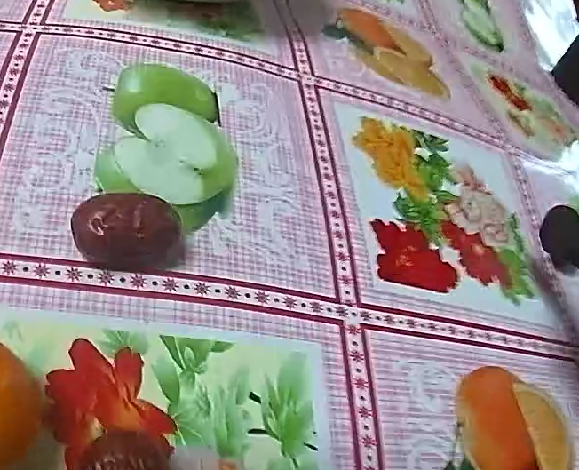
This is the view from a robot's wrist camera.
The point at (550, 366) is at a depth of 8.2 inches.
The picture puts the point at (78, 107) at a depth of 7.4 inches.
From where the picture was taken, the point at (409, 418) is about 6.5 inches away.
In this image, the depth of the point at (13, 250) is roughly 5.7 inches.
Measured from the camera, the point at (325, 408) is 6.1 inches away.
